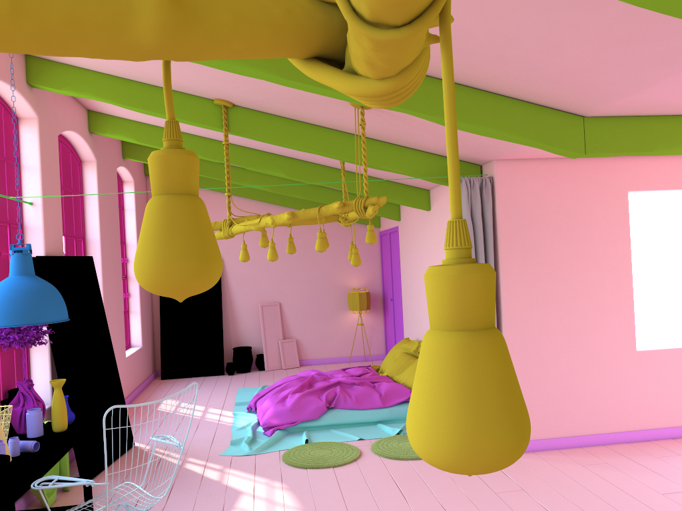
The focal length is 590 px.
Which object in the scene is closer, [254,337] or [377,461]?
[377,461]

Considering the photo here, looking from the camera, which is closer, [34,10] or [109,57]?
[34,10]

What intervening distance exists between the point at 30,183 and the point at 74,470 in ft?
9.66

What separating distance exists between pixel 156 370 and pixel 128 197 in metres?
3.37

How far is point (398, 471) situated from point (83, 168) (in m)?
5.66

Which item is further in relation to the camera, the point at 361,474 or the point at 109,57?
the point at 361,474

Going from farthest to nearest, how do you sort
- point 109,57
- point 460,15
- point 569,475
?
point 569,475 → point 460,15 → point 109,57

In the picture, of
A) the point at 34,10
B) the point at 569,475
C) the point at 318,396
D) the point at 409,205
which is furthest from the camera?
the point at 409,205

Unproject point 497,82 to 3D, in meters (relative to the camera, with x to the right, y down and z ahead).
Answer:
(1.04, -1.20, 3.92)

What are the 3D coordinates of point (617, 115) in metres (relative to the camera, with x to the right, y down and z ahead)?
(1.97, -1.05, 4.21)

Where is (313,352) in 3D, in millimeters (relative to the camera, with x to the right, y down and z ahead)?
(-546, 1779, 11664)

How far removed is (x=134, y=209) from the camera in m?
10.3

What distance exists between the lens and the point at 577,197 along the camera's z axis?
599cm

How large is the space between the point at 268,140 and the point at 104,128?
9.64 ft

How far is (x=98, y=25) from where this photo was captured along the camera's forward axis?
1.93 ft

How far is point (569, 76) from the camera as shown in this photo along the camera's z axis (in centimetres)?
360

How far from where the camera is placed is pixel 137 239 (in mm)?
10260

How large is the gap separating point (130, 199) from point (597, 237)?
7.59 m

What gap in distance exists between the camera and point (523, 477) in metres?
5.23

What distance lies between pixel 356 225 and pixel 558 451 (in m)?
6.74

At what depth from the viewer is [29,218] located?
19.3 ft

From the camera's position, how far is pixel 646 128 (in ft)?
14.0

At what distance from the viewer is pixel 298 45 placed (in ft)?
2.31
